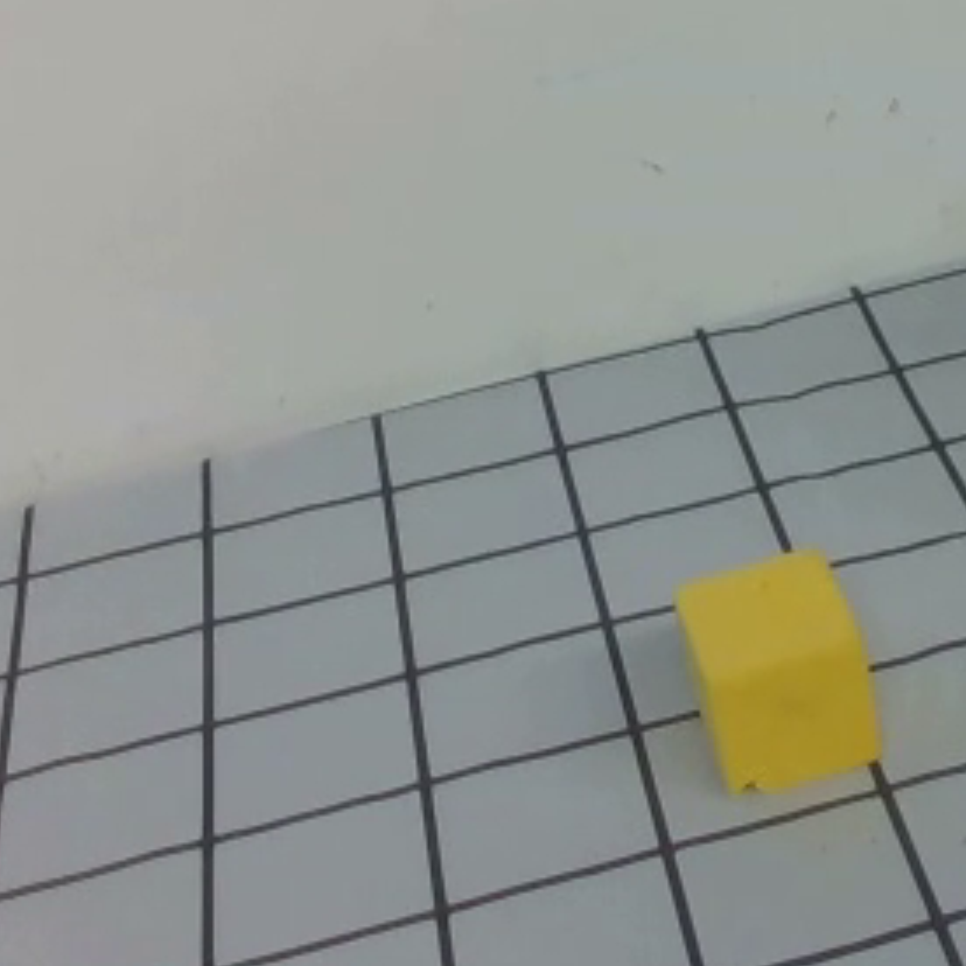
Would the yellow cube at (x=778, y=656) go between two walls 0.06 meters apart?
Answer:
yes
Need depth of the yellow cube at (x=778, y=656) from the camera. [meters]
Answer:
approx. 0.450 meters
